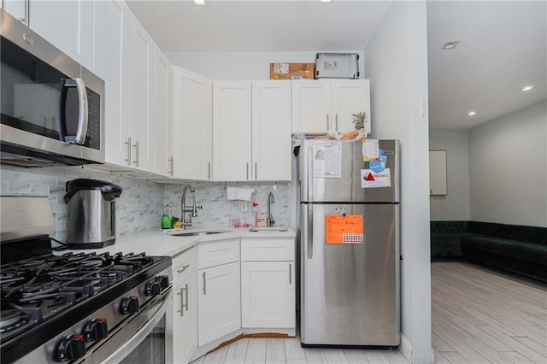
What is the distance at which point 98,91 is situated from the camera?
1487 millimetres

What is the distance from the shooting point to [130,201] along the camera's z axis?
8.18 feet

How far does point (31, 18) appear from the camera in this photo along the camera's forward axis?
1110mm

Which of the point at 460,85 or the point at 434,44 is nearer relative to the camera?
the point at 434,44

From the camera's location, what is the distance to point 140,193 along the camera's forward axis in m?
2.69

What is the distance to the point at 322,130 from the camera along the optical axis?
117 inches

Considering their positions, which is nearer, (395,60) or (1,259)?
(1,259)

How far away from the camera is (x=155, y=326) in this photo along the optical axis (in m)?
1.34

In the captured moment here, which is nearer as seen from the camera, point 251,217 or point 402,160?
point 402,160

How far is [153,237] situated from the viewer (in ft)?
7.59

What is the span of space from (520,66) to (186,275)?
4.47m

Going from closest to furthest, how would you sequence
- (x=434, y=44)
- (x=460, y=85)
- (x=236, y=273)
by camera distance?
1. (x=236, y=273)
2. (x=434, y=44)
3. (x=460, y=85)

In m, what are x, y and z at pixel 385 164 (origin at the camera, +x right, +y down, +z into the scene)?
(0.87, -0.14, 2.37)

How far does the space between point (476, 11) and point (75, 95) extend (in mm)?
3110

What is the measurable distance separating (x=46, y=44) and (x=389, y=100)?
2427 millimetres

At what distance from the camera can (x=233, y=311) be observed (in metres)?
2.50

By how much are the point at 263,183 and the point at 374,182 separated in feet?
4.06

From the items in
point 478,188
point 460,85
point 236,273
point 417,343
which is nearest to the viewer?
point 417,343

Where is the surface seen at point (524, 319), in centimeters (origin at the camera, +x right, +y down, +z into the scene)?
(247, 136, 300)

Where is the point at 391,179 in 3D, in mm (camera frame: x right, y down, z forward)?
(914, -17, 2365)

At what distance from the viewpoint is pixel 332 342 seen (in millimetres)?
2371

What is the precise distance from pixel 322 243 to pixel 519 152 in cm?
514

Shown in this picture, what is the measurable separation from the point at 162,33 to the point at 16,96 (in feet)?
7.47
